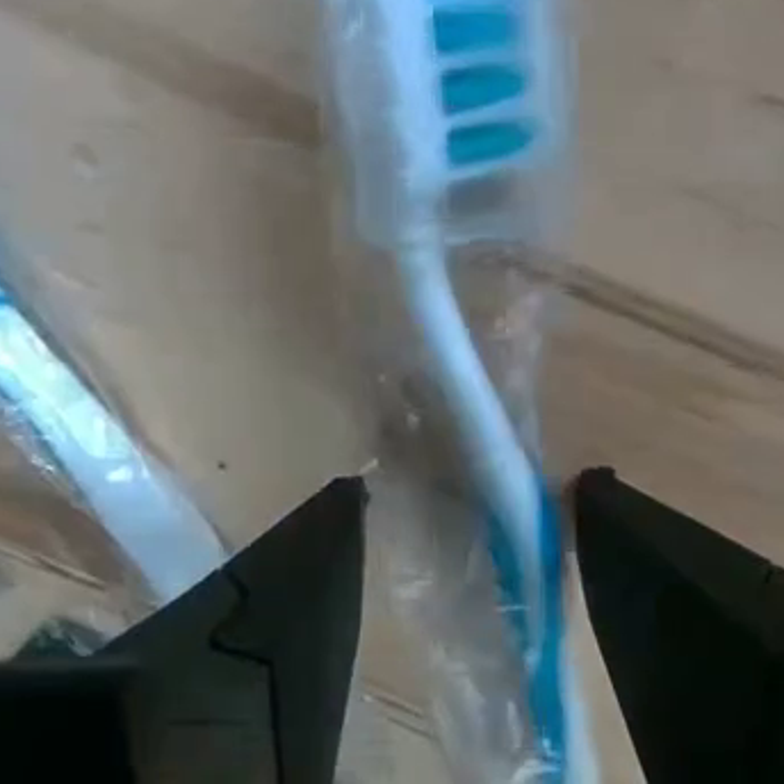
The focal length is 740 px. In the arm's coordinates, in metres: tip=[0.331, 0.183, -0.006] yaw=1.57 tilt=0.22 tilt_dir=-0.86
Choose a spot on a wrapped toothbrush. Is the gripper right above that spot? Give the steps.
Wrapped toothbrush: at (454, 352)
Where the gripper would land: (482, 502)
Gap right in the picture ≈ -0.005 m
Gap up in the picture ≈ 0.026 m
Picture right, in the arm's axes = (cos(yaw), sin(yaw)) = (cos(1.57), sin(1.57)) = (0.001, 1.000)
Picture up, in the arm's axes = (-sin(yaw), cos(yaw)) = (-1.000, 0.001)
Move = gap right × picture right + gap up × picture up = -0.005 × (0.001, 1.000) + 0.026 × (-1.000, 0.001) = (-0.026, -0.005) m
New position = tip + move = (0.331, 0.183) + (-0.026, -0.005) = (0.305, 0.178) m
Distance to move = √((-0.026)² + (-0.005)²) = 0.026 m
Lined up (within 0.02 m)? 0.026 ≥ 0.02, so no
